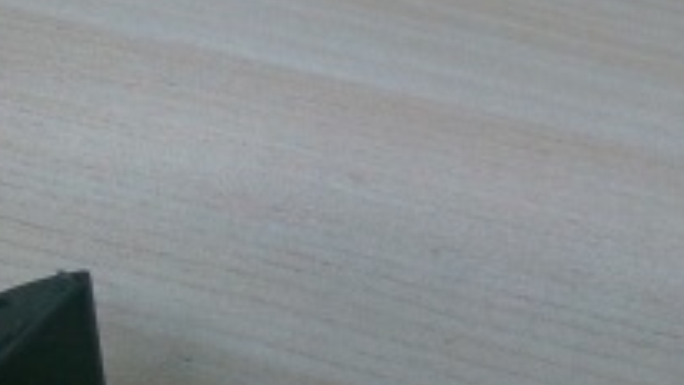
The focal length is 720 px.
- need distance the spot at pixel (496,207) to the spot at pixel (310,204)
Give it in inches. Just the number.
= 1.2
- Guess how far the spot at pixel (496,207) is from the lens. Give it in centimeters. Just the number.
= 11.7
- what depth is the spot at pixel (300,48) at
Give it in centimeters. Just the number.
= 13.6
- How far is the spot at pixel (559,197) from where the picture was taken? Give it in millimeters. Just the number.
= 117
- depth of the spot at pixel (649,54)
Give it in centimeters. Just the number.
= 13.2
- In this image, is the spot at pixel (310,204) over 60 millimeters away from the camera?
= Yes.
